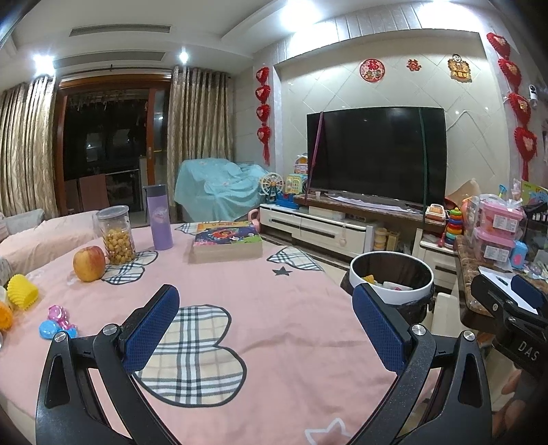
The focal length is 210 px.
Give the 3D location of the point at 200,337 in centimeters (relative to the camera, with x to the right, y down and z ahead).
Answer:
(-9.3, 16.3, 26.8)

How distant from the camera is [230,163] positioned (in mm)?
2481

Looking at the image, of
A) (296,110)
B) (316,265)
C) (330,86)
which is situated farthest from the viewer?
(296,110)

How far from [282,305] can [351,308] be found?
0.123 meters

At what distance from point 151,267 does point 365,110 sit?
1.646 meters

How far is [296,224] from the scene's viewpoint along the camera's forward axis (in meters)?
1.829

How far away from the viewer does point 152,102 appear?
7.145ft

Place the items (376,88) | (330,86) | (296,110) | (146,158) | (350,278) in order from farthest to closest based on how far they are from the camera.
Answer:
(146,158), (296,110), (330,86), (376,88), (350,278)

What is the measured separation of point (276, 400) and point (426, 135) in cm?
154.6

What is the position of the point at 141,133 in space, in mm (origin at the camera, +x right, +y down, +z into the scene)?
(-1977, -1480, 2749)

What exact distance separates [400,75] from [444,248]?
137.4 cm

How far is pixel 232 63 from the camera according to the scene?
2.245m

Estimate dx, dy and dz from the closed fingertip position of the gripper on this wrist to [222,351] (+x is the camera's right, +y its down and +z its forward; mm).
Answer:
(-56, 135, 115)

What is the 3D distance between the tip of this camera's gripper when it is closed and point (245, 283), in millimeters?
307

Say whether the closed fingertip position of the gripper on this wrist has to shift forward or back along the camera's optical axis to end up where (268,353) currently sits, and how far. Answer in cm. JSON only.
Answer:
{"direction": "forward", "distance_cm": 11.4}

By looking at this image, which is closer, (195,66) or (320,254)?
(320,254)

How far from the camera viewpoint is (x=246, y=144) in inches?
106.95

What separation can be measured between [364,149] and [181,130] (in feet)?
7.133

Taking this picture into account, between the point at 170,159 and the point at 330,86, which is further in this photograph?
the point at 170,159

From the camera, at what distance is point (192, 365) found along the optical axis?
0.707 feet

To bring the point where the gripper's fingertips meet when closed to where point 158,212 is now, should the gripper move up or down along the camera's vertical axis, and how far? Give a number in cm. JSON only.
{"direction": "up", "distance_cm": 7.4}

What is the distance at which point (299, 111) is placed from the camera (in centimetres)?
199.0

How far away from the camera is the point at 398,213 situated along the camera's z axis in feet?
3.925

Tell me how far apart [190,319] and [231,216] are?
177.2 cm

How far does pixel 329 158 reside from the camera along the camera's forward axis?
1.627 metres

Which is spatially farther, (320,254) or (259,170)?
(259,170)

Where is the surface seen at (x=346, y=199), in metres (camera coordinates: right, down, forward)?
(0.658, -0.209, 1.588)
